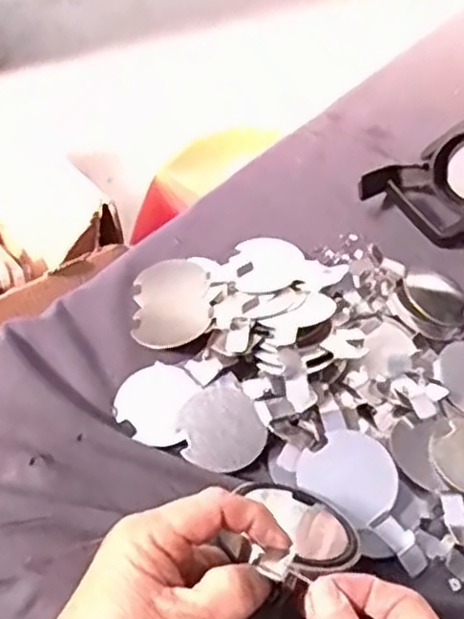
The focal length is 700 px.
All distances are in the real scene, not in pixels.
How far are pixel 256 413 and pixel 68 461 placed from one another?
11.7 centimetres

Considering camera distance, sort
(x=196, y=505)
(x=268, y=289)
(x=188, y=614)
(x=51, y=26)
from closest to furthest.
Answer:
(x=188, y=614) < (x=196, y=505) < (x=268, y=289) < (x=51, y=26)

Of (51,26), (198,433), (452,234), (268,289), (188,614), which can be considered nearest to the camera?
(188,614)

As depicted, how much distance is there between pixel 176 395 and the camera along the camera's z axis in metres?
0.443

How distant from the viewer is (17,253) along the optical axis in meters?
0.990

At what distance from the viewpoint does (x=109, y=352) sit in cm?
46.2

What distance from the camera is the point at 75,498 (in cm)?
38.8

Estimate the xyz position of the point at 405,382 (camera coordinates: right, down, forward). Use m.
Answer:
(0.111, 0.047, 0.461)

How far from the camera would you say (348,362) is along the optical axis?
1.513 ft

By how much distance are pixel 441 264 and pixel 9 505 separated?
37.9 cm

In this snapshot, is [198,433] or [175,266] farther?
[175,266]

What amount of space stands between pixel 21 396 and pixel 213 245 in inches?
8.23

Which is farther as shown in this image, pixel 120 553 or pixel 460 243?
pixel 460 243

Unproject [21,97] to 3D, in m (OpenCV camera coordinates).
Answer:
(-0.447, -0.449, 1.453)

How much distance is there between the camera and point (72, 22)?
5.936ft

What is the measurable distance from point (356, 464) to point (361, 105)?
0.440 meters

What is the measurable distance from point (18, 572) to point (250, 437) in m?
0.150

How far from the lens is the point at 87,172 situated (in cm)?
139.9

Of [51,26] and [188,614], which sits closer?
[188,614]

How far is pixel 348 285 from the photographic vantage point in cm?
52.7

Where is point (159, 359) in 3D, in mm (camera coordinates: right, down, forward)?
(-48, 33, 458)

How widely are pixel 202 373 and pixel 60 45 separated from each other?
5.281 feet

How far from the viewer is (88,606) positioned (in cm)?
29.5
